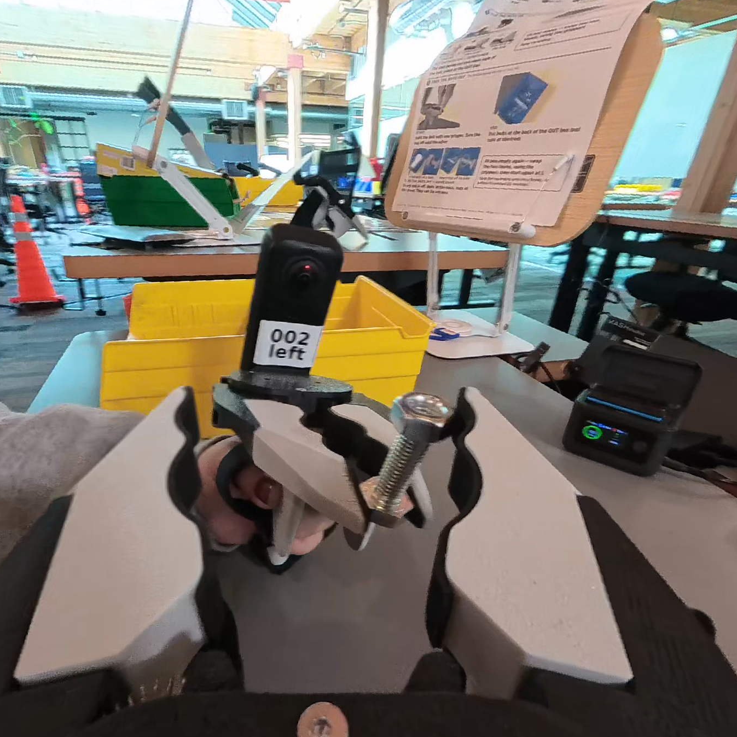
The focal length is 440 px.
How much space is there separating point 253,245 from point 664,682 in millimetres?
812

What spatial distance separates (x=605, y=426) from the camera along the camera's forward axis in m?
0.397

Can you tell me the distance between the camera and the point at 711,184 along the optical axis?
2.536 m

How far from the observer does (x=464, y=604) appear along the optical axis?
66mm

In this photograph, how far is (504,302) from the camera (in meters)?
0.687

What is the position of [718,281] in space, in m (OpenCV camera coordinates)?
(1.675, -0.395, 2.386)

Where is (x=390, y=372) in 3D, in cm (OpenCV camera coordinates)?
(1.8, 0.6, 42.8)

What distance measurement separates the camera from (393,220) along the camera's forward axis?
765mm

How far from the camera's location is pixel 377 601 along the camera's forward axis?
0.246 meters

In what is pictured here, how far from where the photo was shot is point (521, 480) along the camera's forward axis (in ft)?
0.309

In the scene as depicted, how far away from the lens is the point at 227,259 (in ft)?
2.270

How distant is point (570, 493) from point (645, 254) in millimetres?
2135

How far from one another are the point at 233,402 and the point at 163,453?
0.340 ft

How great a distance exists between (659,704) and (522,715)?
20 millimetres

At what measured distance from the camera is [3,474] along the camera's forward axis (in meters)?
0.230

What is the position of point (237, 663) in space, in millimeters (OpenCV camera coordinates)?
(-66, 149, 199)
